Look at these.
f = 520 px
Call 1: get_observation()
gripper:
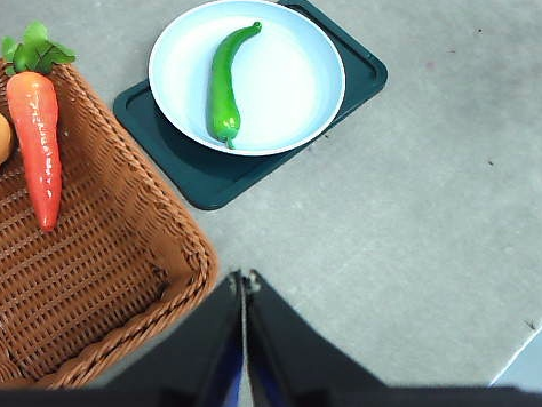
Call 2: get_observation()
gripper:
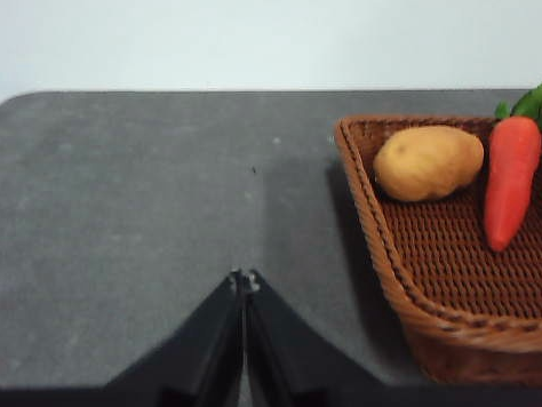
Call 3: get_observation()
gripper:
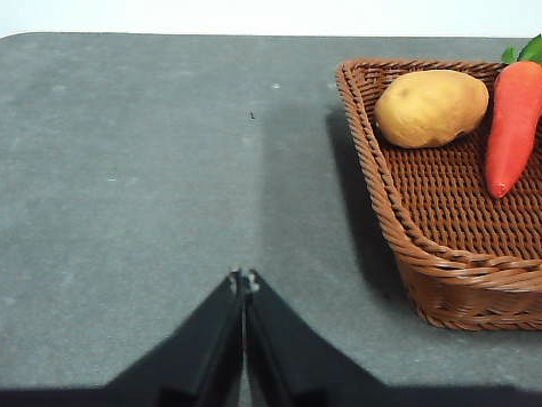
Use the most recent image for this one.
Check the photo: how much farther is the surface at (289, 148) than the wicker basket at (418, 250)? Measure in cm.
Something like 20.1 cm.

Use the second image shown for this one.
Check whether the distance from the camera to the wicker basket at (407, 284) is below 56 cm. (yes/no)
Yes.

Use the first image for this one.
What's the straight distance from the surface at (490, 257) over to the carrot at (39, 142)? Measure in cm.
They're about 41.0 cm apart.

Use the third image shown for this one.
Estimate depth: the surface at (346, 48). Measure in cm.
68.7 cm or so.

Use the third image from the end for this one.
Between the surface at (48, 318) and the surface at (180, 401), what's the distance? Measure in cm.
Around 39.0 cm.

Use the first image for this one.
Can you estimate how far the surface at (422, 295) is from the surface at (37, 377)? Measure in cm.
roughly 31.5 cm

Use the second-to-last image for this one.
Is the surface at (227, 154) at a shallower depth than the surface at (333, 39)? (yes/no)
Yes.

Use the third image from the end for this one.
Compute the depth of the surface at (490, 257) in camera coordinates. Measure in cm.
47.5 cm, roughly.

